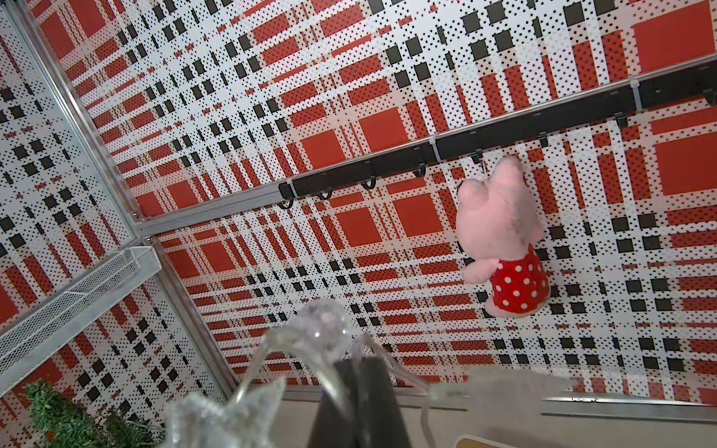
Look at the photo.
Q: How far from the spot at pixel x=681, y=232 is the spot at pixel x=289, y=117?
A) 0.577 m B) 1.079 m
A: A
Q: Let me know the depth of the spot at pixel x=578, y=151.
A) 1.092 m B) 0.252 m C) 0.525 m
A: C
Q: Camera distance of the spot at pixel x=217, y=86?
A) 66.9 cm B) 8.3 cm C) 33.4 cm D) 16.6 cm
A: A
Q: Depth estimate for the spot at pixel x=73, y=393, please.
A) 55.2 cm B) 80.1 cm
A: B
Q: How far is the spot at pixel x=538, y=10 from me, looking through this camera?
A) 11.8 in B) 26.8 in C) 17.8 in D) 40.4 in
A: C
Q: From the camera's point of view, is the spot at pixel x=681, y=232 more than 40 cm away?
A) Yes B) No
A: A
